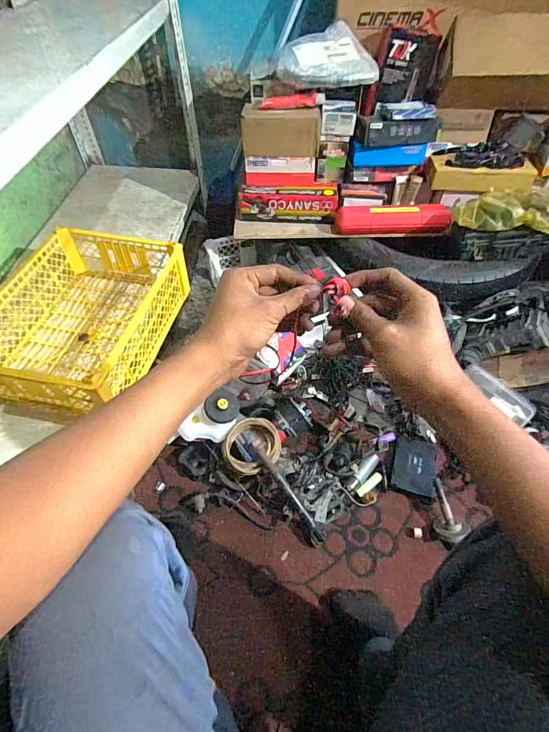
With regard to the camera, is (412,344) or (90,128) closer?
(412,344)

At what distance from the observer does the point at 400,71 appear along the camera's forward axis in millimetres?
901

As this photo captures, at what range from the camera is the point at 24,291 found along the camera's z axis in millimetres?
804

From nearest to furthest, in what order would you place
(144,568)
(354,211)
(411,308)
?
1. (144,568)
2. (411,308)
3. (354,211)

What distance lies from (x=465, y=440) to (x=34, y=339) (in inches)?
35.04

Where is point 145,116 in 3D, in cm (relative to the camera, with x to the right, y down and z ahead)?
(-42.2, -81.5, 122.0)

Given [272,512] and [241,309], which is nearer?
[241,309]

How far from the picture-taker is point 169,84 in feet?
3.76

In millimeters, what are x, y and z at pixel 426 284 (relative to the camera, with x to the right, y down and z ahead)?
(381, -206, 935)

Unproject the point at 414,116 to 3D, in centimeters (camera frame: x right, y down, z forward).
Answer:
(31.7, -56.5, 84.4)

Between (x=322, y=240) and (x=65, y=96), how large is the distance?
643 millimetres

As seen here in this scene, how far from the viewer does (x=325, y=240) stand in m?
1.02

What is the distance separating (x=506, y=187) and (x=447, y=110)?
0.26 m

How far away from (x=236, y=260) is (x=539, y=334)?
0.84 metres

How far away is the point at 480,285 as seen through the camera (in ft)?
3.04

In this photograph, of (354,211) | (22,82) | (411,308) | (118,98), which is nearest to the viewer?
(411,308)

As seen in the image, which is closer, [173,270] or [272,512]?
[272,512]

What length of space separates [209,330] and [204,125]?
121.5cm

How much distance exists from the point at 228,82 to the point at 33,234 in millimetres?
739

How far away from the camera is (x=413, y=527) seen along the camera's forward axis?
0.75 meters

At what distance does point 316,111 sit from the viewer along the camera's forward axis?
87.6 cm

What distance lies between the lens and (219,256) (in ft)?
3.74

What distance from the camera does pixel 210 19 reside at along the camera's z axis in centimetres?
100.7
